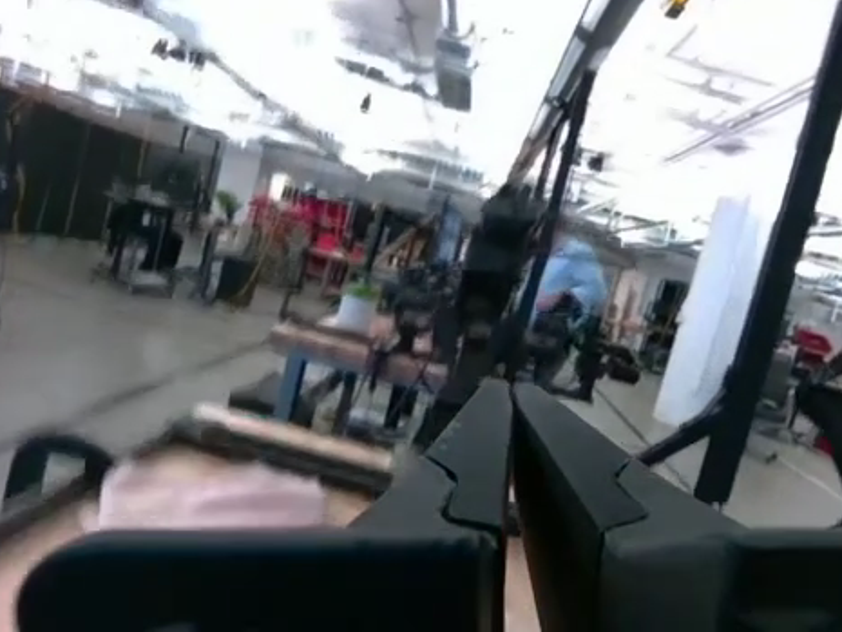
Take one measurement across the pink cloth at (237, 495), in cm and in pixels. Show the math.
True size ≈ 22.9 cm
Opposite edges: (100, 497), (322, 495)
Size in pixels = √((322 − 100)² + (497 − 495)²) = 222 px
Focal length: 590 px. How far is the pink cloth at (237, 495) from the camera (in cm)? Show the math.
Depth = focal length × true size / size in pixels = 590 × 22.9 / 222 = 60.9 cm
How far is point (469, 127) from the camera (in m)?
5.145
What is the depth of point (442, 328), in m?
0.677
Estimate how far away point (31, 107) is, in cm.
474.6
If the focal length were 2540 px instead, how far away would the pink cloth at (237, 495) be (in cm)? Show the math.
Depth = focal length × true size / size in pixels = 2540 × 22.9 / 222 = 262.0 cm
